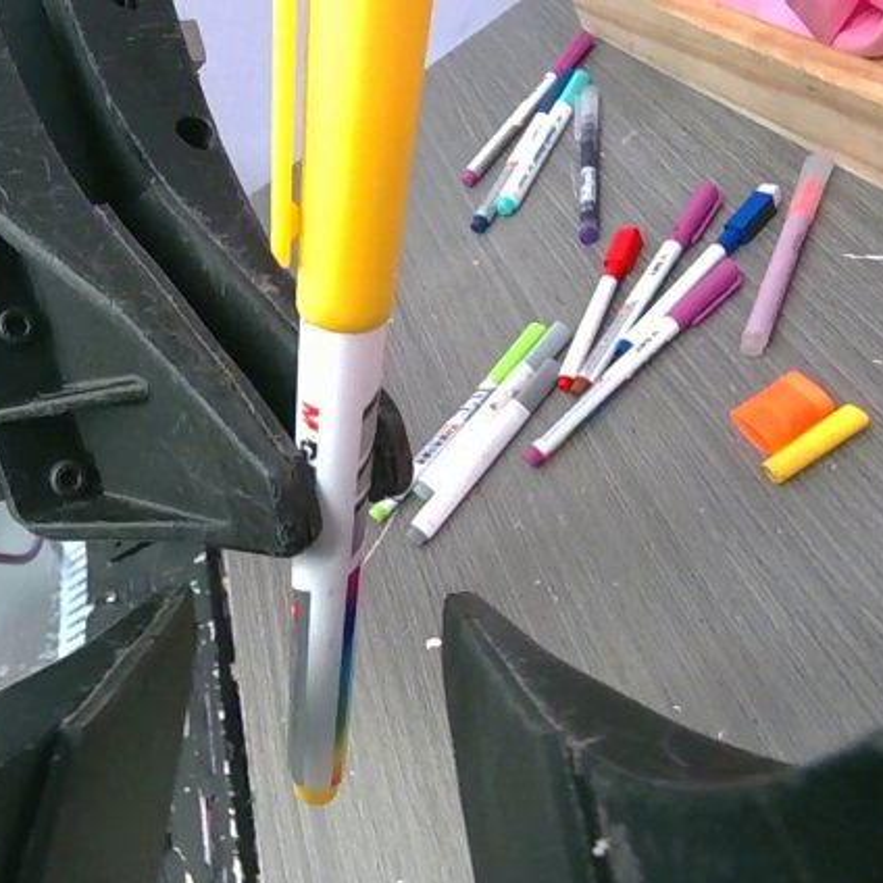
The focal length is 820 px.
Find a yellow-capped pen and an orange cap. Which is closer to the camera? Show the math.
Yellow-capped pen: at (365, 42), depth ≈ 7.2 cm
Orange cap: at (790, 405), depth ≈ 34.4 cm
Compare the depths: 7.2 < 34.4
Closer: yellow-capped pen
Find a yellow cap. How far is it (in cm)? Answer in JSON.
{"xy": [846, 421], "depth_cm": 33.0}
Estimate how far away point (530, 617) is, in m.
0.375
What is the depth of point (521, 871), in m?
0.086
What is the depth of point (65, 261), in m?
0.120
